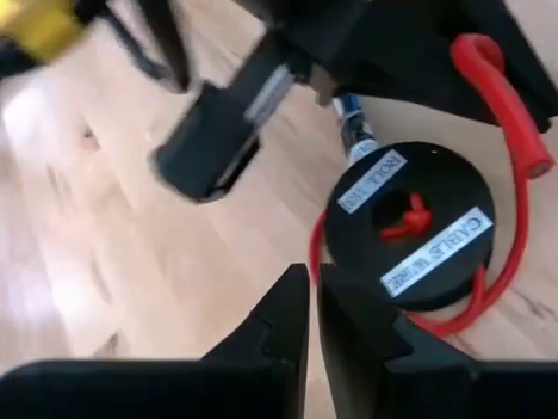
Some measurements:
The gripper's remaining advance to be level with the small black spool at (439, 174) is 5.7 centimeters.
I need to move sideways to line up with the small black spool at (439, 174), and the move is 5.4 centimeters to the right.
